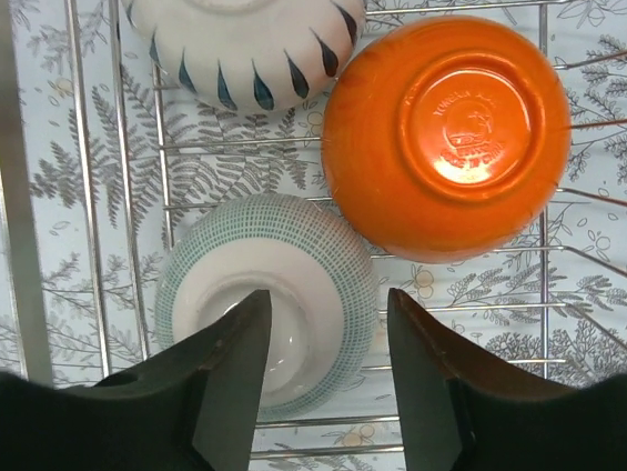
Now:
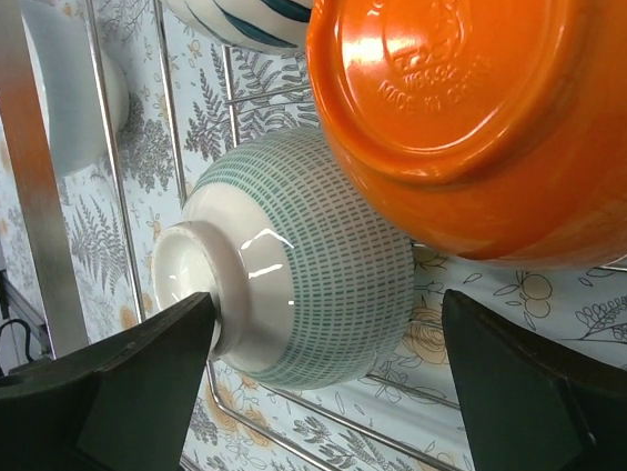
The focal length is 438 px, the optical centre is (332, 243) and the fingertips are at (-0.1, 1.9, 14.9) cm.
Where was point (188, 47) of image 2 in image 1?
[48, 83]
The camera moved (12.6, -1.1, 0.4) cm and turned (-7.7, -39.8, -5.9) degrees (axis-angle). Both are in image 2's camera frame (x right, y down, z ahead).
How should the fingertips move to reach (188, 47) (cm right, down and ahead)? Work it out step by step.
In image 1: (48, 83)
Lens distortion: small
Corrected for the turn = (48, 83) rotated by (7.7, 39.8, 5.9) degrees = (398, 30)
Shift in x = 398 - 188 = 210 px
Pixels from centre = 398 - 332 = 66 px
Depth = (focal length * move right - pixels from centre * move ahead) / shift = (438 * 12.6 - 66 * 0.4) / 210 = (5518.8 - 26.4) / 210 = 5492.4 / 210 = 26.2 cm
Right of the camera ≈ -8.7 cm
Down from the camera ≈ -11.8 cm
Offset = (right, down, depth) - fingertips = (-8.7, -11.8, 26.2) - (-0.1, 1.9, 14.9) = (-8.6, -13.7, 11.3) cm
Is that point where the fingertips would close? no
